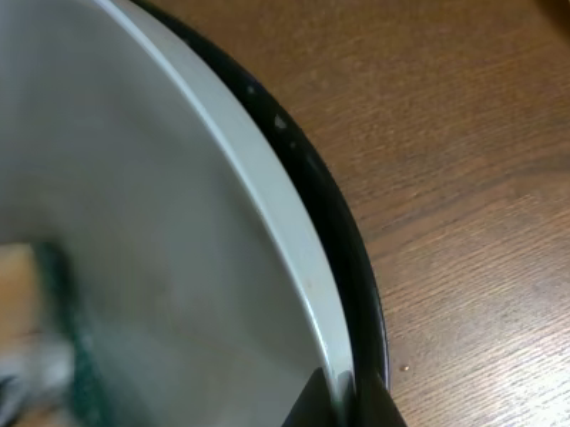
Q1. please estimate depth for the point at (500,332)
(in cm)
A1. 22.3 cm

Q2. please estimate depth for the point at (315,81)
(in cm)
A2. 22.7 cm

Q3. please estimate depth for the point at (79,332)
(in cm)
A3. 14.3 cm

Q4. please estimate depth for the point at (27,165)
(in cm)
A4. 13.3 cm

